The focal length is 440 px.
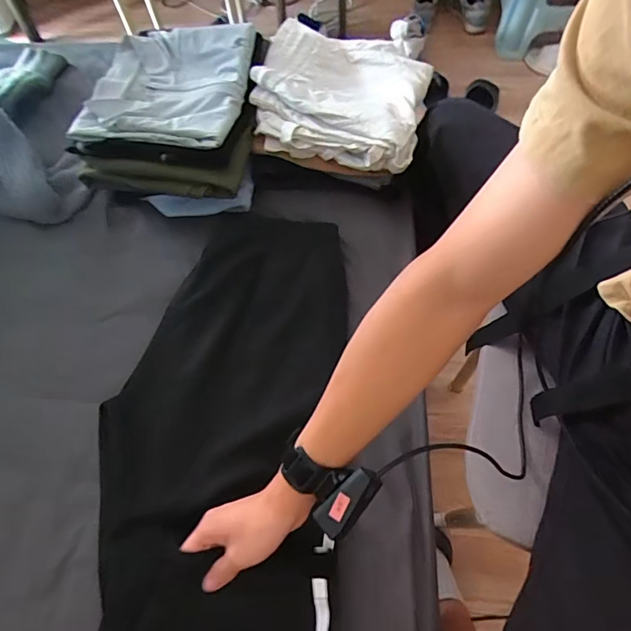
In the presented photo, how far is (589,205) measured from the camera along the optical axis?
25.7cm

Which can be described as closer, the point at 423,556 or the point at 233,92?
the point at 423,556

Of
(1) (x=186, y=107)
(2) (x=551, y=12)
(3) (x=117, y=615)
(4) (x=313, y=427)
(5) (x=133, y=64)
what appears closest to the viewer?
(4) (x=313, y=427)

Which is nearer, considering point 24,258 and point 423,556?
point 423,556

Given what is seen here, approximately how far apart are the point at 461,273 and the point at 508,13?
151.8 centimetres

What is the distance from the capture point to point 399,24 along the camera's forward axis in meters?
1.345

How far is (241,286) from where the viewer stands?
25.96 inches

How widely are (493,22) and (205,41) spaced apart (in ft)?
4.041

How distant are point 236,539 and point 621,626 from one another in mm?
375

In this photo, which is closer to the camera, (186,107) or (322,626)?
(322,626)

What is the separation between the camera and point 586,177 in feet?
0.805

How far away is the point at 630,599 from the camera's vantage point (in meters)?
0.423

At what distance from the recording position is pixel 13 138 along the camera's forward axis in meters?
0.754

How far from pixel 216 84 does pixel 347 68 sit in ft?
0.781

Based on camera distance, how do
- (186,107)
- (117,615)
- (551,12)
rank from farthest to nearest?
(551,12) → (186,107) → (117,615)

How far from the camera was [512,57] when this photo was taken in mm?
1476

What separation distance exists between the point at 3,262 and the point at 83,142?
0.246 metres

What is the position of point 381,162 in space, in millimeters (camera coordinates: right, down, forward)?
(99, -231, 662)

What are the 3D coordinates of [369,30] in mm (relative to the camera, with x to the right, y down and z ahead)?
(238, -1262, 1942)

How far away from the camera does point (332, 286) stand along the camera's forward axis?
2.239 ft

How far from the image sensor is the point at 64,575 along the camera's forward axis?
510mm

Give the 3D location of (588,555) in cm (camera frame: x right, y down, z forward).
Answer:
(28.7, 25.3, 46.2)

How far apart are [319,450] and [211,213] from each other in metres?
0.485
